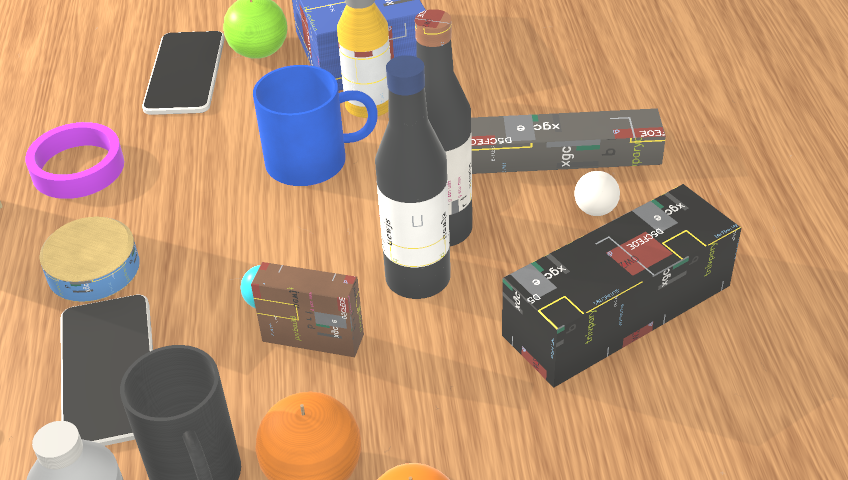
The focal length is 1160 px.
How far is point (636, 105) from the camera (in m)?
1.234
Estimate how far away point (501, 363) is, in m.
0.981
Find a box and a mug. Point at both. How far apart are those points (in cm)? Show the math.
Box: pixel (308, 309), depth ≈ 96.3 cm
Mug: pixel (307, 134), depth ≈ 111.7 cm
Difference in the image plane ≈ 16.0 cm
Depth difference = 111.7 − 96.3 = 15.4 cm
Total distance = √(difference in the image plane² + depth difference²) = √(16.0² + 15.4²) = 22.2 cm
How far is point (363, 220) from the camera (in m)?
1.119
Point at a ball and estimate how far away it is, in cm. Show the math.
Location: (597, 193)
Edges: (575, 193), (619, 193)
Size in the image = 619 − 575 = 44 px
True size ≈ 4.1 cm
Depth = focal length × true size ÷ size in the image = 1160 × 4.1 ÷ 44 = 108.1 cm
